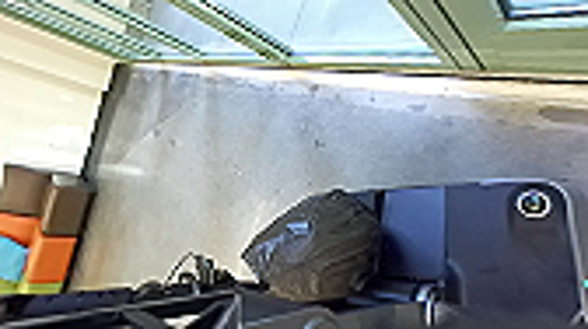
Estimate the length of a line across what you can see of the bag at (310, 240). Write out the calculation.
True span ≈ 24.3 cm
Endpoints: (284, 214), (358, 288)
Apparent span = √((358 − 284)² + (288 − 214)²) = 105 px
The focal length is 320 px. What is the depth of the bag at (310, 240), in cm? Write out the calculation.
Depth = focal length × true span / apparent span = 320 × 24.3 / 105 = 74.1 cm
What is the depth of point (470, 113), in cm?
100.1
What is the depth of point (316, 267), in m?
0.70
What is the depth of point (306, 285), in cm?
69.5
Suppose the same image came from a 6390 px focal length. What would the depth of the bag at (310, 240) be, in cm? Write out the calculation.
Depth = focal length × true span / apparent span = 6390 × 24.3 / 105 = 1478.8 cm
